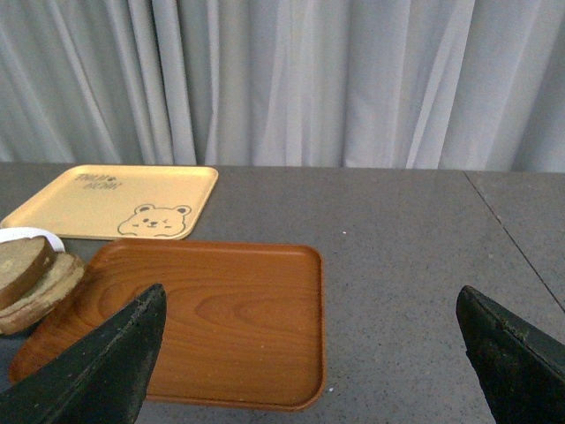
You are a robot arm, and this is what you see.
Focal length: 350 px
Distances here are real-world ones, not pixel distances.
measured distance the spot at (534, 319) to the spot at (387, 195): 0.29 m.
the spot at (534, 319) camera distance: 0.39 m.
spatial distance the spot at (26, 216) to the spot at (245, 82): 0.44 m.
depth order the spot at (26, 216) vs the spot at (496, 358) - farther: The spot at (26, 216).
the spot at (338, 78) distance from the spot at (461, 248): 0.36 m.
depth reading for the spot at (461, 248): 0.49 m.
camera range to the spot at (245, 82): 0.64 m.
